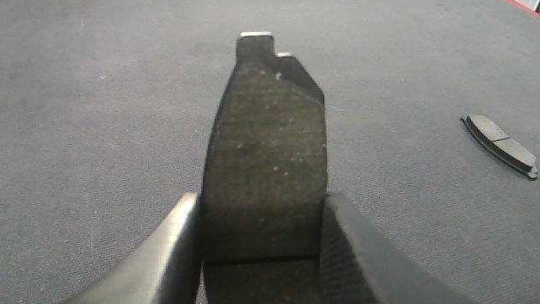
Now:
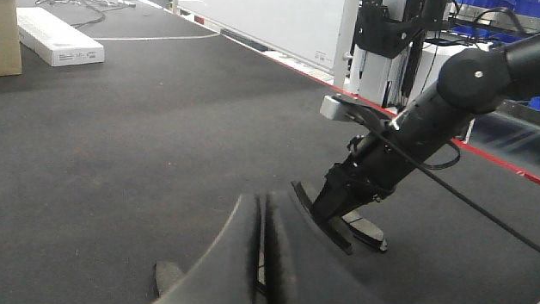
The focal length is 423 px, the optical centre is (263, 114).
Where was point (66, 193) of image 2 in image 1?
[187, 72]
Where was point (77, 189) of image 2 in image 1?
[197, 70]
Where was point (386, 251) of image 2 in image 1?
[535, 178]
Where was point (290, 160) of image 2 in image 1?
[422, 65]
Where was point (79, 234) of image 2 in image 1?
[198, 113]
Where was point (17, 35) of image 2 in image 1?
out of view
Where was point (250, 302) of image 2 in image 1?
on the gripper
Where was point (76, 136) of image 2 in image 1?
[197, 19]
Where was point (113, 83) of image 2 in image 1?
out of view
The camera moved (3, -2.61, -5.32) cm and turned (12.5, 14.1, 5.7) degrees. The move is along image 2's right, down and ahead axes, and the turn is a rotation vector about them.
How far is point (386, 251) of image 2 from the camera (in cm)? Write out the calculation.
Same point in image 1: (535, 178)
Lens distortion: small
With the camera's turn undone = (535, 178) rotated by (-12.5, -14.1, -5.7) degrees = (423, 242)
Parallax in x = 423 − 386 = 37 px
Pixels from centre = 423 − 263 = 160 px
Depth = (focal length × move right − pixels from centre × move ahead) / parallax = (423 × 3 − 160 × (-5.32)) / 37 = (1269 − (-851.2)) / 37 = 2120.2 / 37 = 57.3 cm
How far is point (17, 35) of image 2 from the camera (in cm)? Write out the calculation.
Same point in image 1: out of view, so can't triangulate
Depth ≈ 100.2 cm
